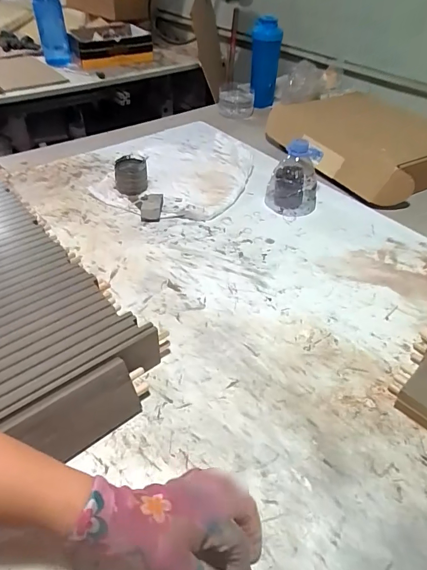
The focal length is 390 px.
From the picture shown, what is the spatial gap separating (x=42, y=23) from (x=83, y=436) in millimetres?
2322

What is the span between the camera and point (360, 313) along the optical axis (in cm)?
58.1

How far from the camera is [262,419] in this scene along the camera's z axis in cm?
45.2

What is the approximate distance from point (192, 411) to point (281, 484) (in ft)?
0.401

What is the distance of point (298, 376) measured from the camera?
0.496 meters

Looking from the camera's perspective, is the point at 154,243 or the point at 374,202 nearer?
the point at 154,243

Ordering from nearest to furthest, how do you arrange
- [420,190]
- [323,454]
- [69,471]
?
1. [69,471]
2. [323,454]
3. [420,190]

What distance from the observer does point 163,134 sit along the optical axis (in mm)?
1076

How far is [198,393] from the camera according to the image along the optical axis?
1.553ft

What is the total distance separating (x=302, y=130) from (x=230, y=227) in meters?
0.504

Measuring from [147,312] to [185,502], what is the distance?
300 millimetres

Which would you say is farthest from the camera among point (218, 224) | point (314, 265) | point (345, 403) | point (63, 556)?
point (218, 224)

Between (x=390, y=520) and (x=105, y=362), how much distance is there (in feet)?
1.081

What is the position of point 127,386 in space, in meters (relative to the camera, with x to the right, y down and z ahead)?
(-0.096, 0.114, 0.435)

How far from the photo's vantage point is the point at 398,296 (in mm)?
609

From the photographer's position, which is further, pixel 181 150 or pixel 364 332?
pixel 181 150

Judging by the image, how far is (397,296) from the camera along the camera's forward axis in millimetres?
608

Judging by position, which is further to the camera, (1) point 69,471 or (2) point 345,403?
(2) point 345,403

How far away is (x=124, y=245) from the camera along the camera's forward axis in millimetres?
696

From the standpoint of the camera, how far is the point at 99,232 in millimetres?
729

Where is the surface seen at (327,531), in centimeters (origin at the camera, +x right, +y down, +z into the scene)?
(10.9, 23.5, 37.1)

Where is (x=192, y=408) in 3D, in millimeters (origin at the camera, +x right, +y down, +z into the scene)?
(-25, 145, 457)

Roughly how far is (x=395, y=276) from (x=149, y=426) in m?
0.460
